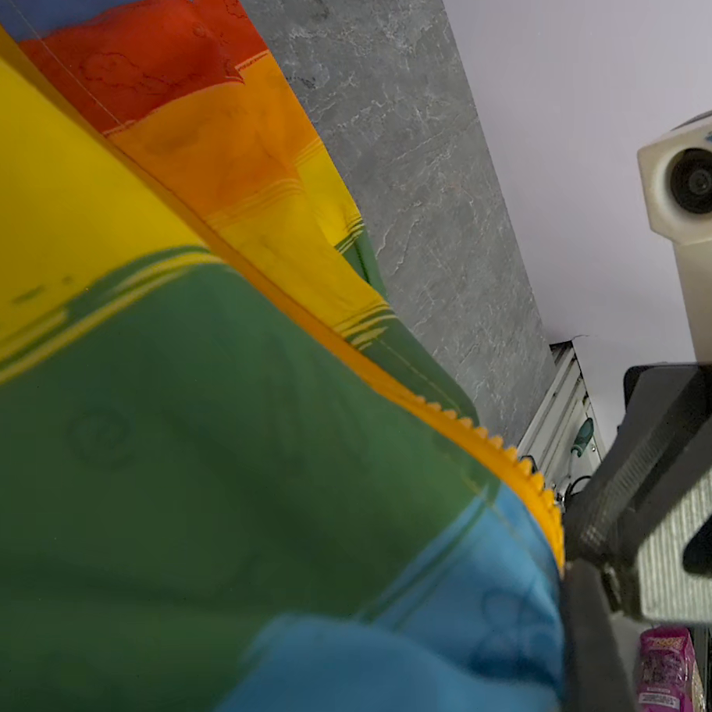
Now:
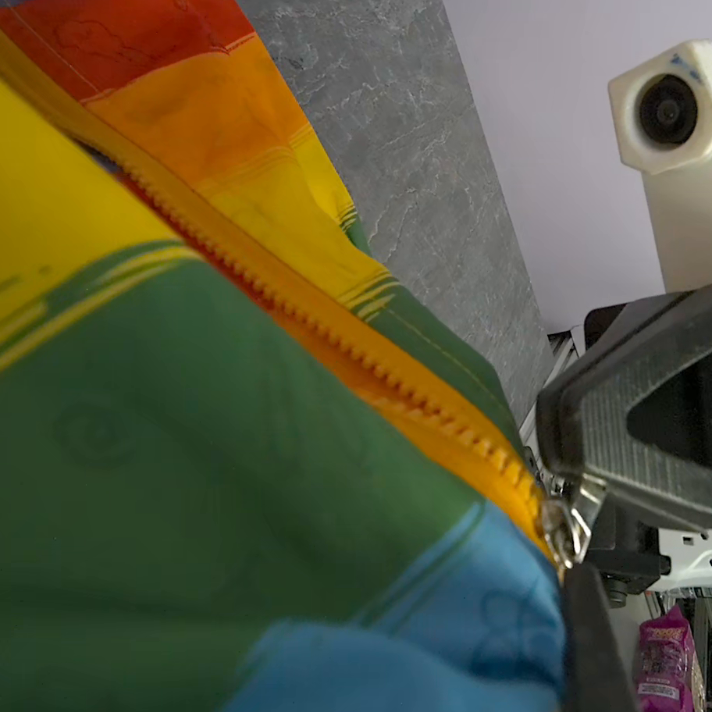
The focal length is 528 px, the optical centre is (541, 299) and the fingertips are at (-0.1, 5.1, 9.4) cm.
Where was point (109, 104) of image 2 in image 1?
[130, 135]
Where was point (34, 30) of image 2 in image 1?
[62, 62]
